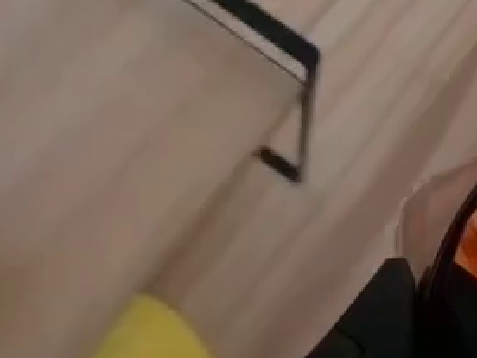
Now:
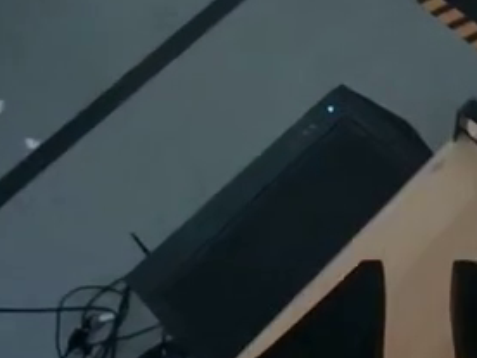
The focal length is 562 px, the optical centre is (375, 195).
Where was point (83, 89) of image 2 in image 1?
out of view
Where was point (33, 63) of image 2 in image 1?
out of view
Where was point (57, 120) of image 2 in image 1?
out of view
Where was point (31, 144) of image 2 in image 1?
out of view
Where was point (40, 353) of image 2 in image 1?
out of view
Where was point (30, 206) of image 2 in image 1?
out of view
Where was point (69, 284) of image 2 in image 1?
out of view
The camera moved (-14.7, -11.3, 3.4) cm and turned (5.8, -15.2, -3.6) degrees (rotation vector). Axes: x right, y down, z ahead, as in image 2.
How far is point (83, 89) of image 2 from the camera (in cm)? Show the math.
In image 1: out of view, so can't triangulate
Estimated depth ≈ 158.2 cm
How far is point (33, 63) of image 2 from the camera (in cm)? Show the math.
In image 1: out of view, so can't triangulate
Estimated depth ≈ 162.8 cm
